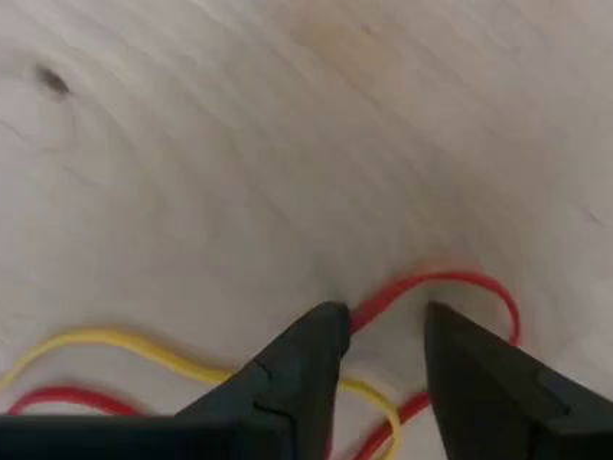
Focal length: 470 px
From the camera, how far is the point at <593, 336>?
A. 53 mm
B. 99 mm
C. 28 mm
B

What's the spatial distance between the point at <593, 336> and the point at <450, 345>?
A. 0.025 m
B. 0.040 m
B

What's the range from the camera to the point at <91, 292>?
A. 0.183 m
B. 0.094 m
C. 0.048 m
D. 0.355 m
B

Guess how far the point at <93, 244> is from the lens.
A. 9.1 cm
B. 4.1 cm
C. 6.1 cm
A

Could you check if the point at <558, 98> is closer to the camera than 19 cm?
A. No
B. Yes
B

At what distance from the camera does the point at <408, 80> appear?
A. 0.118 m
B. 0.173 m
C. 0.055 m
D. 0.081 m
D

